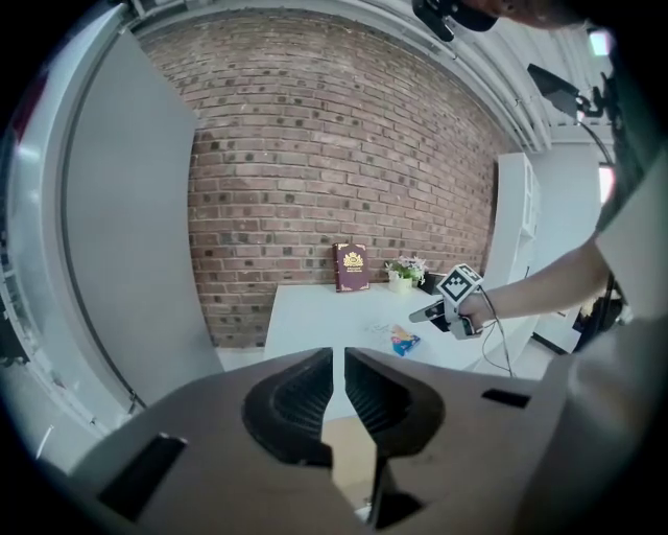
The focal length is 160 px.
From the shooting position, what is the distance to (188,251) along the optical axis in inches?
20.21

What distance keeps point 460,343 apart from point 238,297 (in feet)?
3.10

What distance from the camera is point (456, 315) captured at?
0.29 meters

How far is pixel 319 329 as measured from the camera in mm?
461

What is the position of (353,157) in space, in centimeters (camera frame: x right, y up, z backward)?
(8.8, 53.0, -66.6)

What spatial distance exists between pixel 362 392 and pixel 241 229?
29.13 inches

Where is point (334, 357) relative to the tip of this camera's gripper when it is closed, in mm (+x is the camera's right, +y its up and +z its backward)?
(-9, -171, -250)

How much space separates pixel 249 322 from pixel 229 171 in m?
0.74

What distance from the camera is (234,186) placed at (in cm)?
56.9

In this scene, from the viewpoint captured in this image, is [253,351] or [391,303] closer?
[391,303]

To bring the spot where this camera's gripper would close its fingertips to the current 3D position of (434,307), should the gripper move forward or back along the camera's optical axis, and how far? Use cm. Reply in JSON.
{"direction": "forward", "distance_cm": 23.3}

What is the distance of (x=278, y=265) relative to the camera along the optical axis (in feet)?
2.37

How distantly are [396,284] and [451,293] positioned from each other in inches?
18.09

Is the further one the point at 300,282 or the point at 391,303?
the point at 300,282

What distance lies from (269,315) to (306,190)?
0.65m

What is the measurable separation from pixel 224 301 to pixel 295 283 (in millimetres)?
379

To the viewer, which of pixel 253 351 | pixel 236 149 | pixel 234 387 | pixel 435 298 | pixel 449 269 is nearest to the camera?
pixel 234 387

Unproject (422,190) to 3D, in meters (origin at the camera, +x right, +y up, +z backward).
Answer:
(0.518, 0.457, -0.814)

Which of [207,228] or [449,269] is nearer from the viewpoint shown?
[207,228]

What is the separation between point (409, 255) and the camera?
36.02 inches

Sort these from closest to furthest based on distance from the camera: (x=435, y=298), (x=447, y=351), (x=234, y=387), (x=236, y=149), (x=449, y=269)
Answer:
(x=234, y=387) < (x=447, y=351) < (x=236, y=149) < (x=435, y=298) < (x=449, y=269)

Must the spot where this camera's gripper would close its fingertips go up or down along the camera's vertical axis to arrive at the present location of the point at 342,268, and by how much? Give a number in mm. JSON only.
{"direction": "up", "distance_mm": 50}

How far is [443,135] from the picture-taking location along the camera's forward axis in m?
0.74

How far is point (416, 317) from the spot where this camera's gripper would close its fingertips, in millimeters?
355

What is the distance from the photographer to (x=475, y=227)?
1037 mm

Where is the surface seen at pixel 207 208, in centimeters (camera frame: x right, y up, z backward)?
(-56.3, 26.0, -55.9)

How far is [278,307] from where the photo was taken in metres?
0.56
